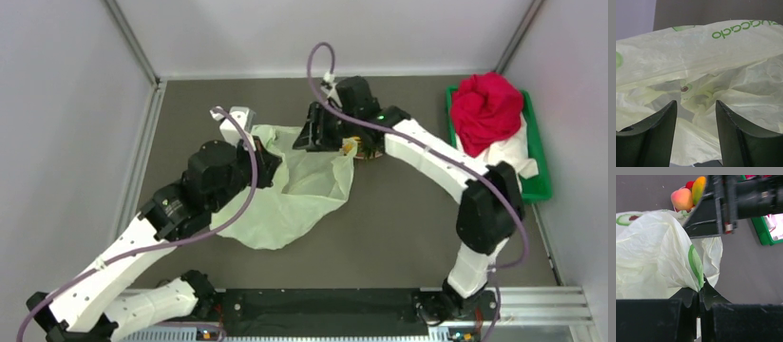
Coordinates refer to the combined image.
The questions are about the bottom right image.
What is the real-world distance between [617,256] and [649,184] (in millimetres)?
442

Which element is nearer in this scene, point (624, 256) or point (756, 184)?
point (624, 256)

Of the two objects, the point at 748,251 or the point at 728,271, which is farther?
the point at 748,251

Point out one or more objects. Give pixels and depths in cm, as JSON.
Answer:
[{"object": "bag", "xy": [647, 251], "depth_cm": 15.9}, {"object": "fruits", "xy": [687, 196], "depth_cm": 43.0}]

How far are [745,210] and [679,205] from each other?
0.282 metres

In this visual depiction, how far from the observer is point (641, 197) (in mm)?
470

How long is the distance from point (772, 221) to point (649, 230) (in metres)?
0.616

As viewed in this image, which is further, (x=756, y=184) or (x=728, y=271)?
(x=728, y=271)

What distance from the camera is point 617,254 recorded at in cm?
15.9

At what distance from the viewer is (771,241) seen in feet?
1.794

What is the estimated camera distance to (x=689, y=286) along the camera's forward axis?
10.2 cm

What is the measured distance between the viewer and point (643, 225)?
0.511 feet

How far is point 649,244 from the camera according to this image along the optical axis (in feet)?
0.514

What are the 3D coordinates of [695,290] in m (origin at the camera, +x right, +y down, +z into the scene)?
(-0.003, 0.023, 0.098)

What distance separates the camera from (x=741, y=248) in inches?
21.94

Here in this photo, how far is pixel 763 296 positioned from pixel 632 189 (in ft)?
2.046

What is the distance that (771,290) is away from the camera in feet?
1.791

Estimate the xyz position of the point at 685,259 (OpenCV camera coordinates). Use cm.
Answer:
(-1.1, 0.1, 11.1)
